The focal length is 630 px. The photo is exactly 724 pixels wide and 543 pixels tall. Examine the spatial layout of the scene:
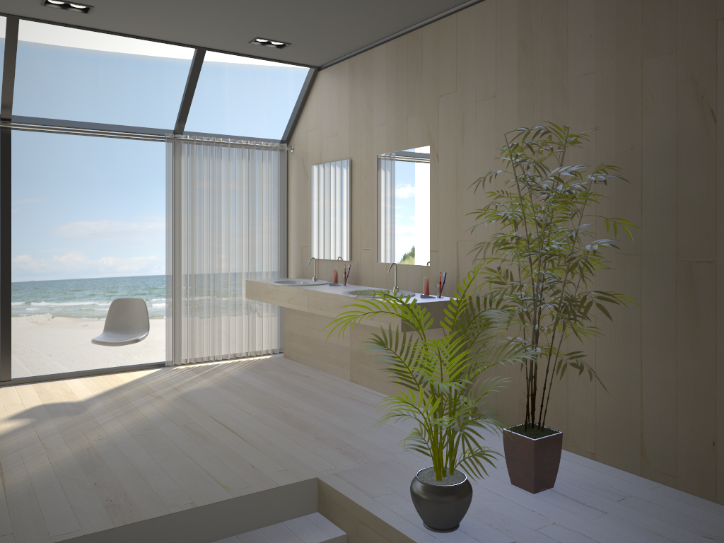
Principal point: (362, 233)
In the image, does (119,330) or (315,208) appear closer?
(119,330)

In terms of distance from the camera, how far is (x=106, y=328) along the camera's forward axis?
5129 millimetres

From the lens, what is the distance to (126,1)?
13.7 feet

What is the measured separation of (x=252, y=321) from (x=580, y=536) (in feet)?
13.2

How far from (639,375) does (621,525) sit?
800mm

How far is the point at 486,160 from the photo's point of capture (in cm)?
403

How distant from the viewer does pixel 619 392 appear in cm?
323

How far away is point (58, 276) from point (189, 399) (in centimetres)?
1144

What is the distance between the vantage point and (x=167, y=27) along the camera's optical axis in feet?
15.3

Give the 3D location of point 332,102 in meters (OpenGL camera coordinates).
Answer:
(-0.26, 1.18, -5.61)

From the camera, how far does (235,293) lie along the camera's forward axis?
5.91 metres

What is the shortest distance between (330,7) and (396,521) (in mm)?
3218

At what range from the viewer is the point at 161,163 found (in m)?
15.4

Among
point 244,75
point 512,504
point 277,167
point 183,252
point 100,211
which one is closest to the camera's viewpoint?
point 512,504

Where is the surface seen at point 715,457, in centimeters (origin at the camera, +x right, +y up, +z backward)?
(160, -101, -283)

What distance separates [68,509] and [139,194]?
13.3m

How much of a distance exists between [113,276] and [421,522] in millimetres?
13803

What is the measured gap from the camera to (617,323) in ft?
10.6

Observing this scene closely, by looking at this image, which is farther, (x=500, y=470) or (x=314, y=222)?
(x=314, y=222)

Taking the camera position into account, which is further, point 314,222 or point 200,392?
point 314,222

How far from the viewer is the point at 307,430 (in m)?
3.85

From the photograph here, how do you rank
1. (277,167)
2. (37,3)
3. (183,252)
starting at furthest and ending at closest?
(277,167) → (183,252) → (37,3)

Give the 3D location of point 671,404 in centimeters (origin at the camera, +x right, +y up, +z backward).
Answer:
(148, -82, -300)
